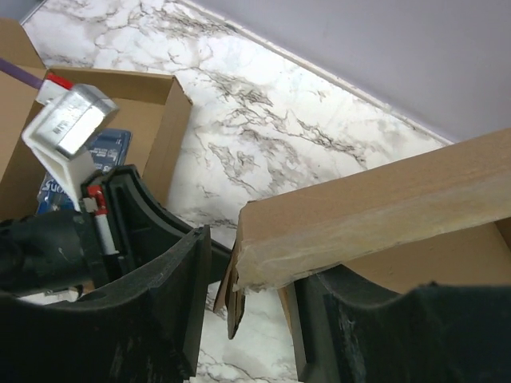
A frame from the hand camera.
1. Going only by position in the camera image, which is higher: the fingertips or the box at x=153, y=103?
In the camera image, the box at x=153, y=103 appears higher than the fingertips.
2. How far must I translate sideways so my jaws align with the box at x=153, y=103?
Around 14.0 centimeters to the left.
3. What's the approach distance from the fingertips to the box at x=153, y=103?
I'd say 30.3 centimeters.
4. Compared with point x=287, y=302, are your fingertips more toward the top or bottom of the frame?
The fingertips are nearer the top of the frame than point x=287, y=302.
